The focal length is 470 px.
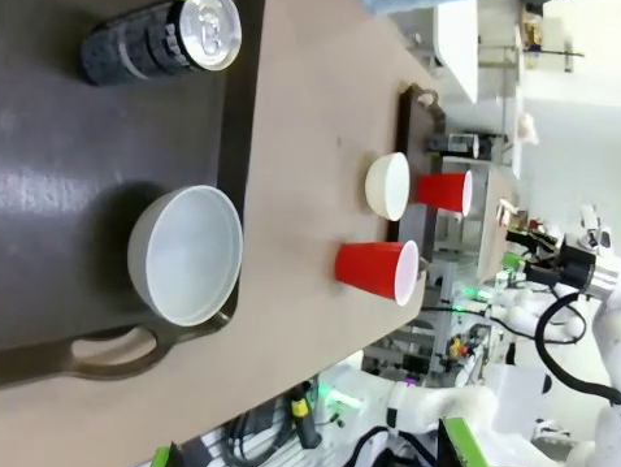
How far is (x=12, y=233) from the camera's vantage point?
271 mm

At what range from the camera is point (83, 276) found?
329mm

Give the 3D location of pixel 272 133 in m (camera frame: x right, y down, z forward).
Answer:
(-0.043, -0.115, 0.533)

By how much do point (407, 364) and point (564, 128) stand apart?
323.4 cm

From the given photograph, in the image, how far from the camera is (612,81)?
3.488 m

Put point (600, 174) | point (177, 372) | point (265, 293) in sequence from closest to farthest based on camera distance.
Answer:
point (177, 372) < point (265, 293) < point (600, 174)

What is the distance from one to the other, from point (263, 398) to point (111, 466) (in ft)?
0.823

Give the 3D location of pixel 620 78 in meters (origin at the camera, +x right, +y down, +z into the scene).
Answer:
(2.787, -1.423, 3.447)

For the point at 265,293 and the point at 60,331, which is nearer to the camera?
the point at 60,331

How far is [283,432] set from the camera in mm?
932

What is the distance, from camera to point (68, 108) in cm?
29.8

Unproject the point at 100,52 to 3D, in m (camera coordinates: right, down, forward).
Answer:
(-0.139, -0.123, 0.280)

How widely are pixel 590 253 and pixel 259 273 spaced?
0.585 m

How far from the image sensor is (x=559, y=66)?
4.055 meters

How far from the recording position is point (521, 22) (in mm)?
4032

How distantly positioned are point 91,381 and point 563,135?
5221 millimetres

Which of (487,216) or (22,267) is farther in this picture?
(487,216)

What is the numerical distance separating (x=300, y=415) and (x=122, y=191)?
711 millimetres

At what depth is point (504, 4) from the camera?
3.900 metres

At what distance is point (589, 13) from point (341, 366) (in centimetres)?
455.7

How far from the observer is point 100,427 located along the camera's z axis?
1.152 feet

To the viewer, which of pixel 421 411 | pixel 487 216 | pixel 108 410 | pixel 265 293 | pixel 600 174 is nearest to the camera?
pixel 108 410

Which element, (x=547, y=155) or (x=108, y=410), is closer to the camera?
(x=108, y=410)
